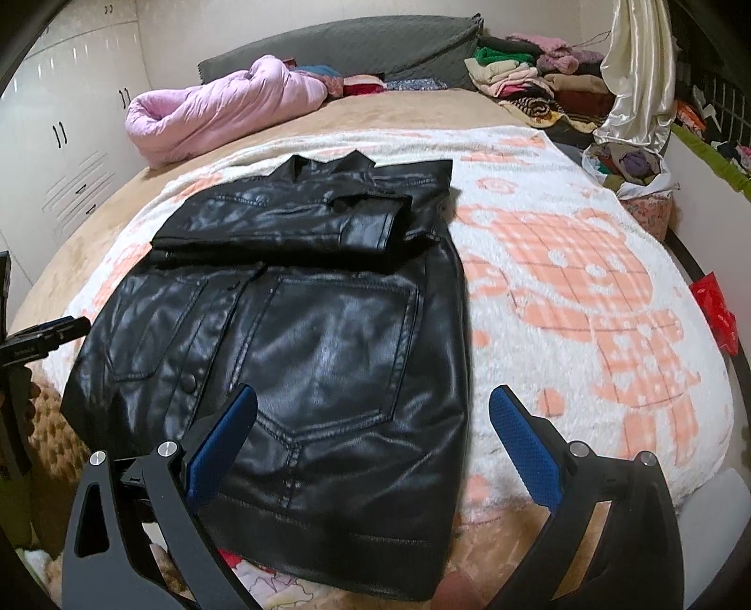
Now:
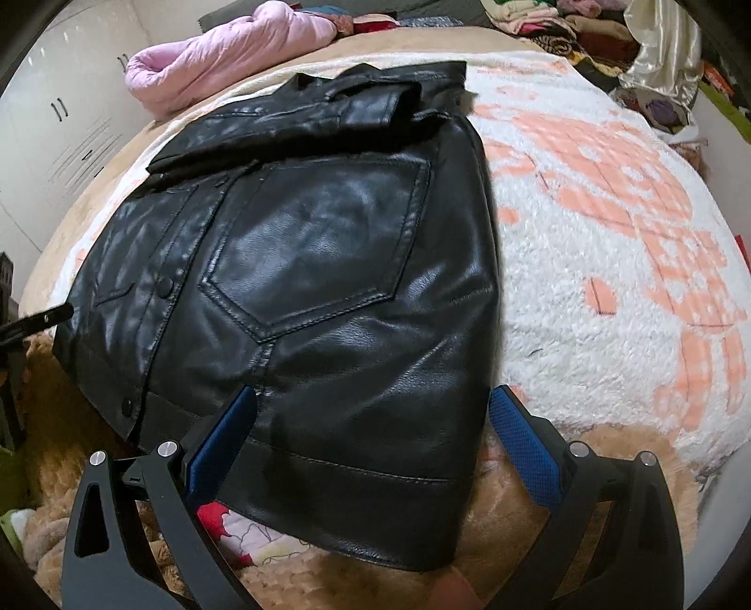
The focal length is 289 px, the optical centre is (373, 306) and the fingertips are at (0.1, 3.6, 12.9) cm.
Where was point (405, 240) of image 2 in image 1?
[398, 366]
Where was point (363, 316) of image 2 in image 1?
[369, 433]
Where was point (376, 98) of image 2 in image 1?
[372, 218]
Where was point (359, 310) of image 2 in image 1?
[366, 429]
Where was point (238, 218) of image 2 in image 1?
[255, 332]
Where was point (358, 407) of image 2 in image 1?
[369, 497]
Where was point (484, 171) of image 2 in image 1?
[463, 298]
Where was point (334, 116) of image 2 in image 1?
[336, 233]
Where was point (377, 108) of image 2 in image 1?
[374, 231]
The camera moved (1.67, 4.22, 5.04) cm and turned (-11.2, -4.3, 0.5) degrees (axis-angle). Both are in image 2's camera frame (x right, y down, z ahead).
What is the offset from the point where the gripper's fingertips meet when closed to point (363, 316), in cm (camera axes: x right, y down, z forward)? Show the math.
Same point in image 1: (369, 433)
Lens distortion: too large to triangulate
Depth by eye ≈ 14.0 cm
Right of the camera = (x - centre x) · depth / focal length = (363 - 373) · 14.0 / 289 = -0.5 cm
Down from the camera = (y - centre y) · depth / focal length = (316 - 306) · 14.0 / 289 = 0.5 cm
From the fingertips = (right, down, depth) - fingertips = (-0.5, 0.5, 14.0) - (0.1, 3.6, 12.9) = (-0.6, -3.1, 1.1) cm
Is that point where the fingertips would close? no
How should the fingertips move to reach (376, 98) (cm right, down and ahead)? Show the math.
Same point in image 1: (372, 218)
Lens distortion: too large to triangulate
Depth by eye ≈ 20.7 cm
Right of the camera ≈ 0.3 cm
Down from the camera ≈ -18.5 cm
From the fingertips = (right, down, depth) - fingertips = (0.3, -18.5, 20.7) - (0.1, 3.6, 12.9) = (0.2, -22.1, 7.8) cm
Is that point where the fingertips would close? no
